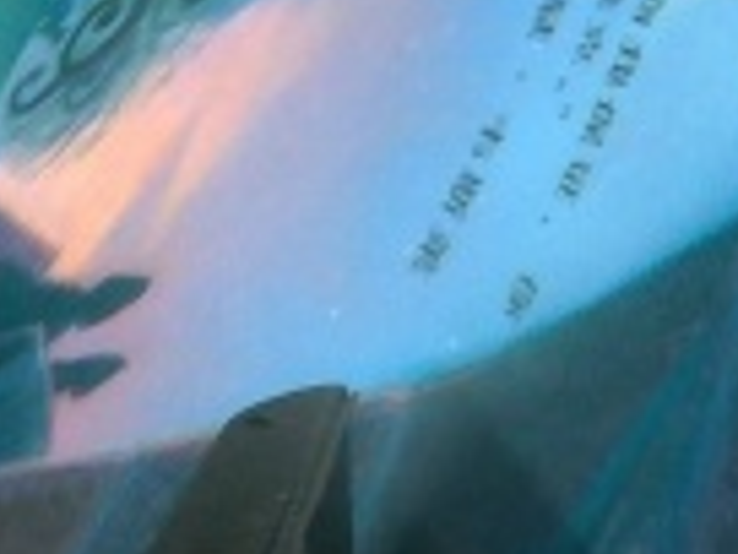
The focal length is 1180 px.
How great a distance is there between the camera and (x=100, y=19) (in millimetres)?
209

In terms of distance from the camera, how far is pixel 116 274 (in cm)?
17.2

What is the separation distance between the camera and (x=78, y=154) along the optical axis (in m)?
0.19

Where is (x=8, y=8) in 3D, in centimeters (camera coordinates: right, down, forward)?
(-6.6, -4.9, 23.2)

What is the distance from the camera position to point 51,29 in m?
0.22

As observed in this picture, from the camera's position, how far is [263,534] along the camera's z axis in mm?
77

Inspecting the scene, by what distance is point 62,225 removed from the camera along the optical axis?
0.613 feet

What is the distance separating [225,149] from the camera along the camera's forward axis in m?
0.17

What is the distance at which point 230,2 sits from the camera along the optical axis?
0.609ft

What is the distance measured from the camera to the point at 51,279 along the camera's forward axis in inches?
7.16
